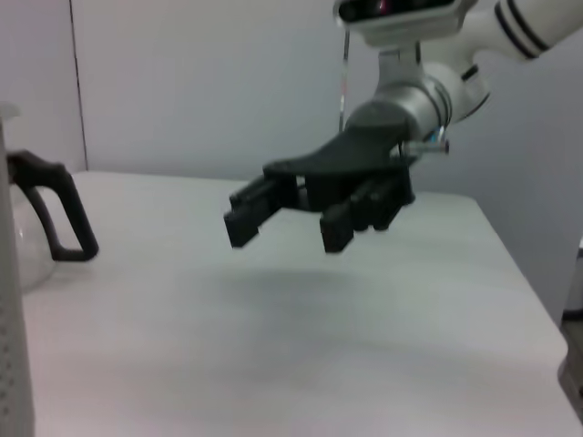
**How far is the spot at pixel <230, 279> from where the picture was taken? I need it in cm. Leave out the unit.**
52.1

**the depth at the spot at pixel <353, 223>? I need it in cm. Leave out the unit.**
30.5

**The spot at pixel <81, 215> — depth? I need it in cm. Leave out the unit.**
48.6

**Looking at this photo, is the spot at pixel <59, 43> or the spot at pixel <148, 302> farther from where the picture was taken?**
spot at pixel <59, 43>

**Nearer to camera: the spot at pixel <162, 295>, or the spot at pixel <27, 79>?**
spot at pixel <162, 295>

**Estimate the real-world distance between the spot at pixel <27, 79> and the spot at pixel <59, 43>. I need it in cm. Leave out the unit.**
9.6

